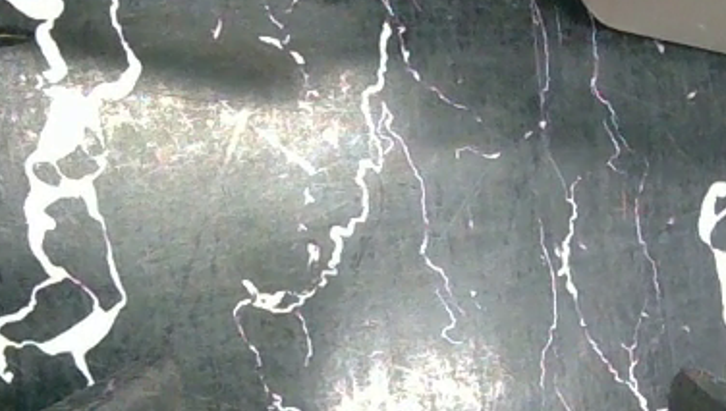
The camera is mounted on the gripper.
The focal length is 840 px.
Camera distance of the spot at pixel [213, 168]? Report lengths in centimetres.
20.0cm

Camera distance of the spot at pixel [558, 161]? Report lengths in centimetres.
23.3cm

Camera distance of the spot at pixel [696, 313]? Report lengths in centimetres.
24.9cm

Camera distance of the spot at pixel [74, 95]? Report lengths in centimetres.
19.0cm

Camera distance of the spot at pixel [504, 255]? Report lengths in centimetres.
22.6cm

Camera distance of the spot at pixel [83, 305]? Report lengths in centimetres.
18.9cm

